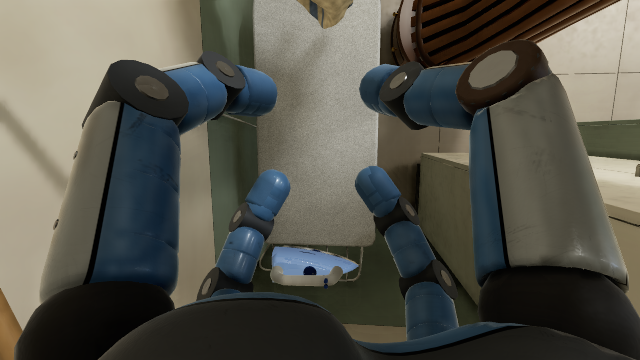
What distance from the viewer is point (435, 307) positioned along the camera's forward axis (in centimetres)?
13.5

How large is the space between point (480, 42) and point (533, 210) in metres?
1.38

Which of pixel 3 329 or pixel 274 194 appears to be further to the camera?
pixel 3 329

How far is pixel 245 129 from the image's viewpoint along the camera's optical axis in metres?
1.11

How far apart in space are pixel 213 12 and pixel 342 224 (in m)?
0.72

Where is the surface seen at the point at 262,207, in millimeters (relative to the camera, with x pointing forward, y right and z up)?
(176, -34, -16)

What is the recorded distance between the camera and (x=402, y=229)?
168 millimetres

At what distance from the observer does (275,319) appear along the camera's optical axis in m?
0.03

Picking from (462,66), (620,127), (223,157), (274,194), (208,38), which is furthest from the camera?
(620,127)

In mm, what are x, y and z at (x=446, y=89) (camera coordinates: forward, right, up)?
(95, 40, 28)

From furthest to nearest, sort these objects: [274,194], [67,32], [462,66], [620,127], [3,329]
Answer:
[620,127], [67,32], [3,329], [274,194], [462,66]

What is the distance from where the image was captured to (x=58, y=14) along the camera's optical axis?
15.63 inches

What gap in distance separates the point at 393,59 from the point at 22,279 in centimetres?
170.1

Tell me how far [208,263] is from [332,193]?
1.356ft

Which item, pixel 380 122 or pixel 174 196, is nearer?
pixel 174 196

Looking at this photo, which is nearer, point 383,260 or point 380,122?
point 383,260

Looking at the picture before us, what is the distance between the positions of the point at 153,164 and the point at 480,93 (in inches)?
3.32

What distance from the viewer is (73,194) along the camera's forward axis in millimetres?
60

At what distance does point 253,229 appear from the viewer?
17.3cm

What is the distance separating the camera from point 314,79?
0.91 meters

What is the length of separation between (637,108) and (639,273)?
71.75 inches

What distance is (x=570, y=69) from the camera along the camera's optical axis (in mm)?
1620

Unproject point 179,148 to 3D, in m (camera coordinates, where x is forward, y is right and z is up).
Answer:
(0.085, -0.040, 0.009)
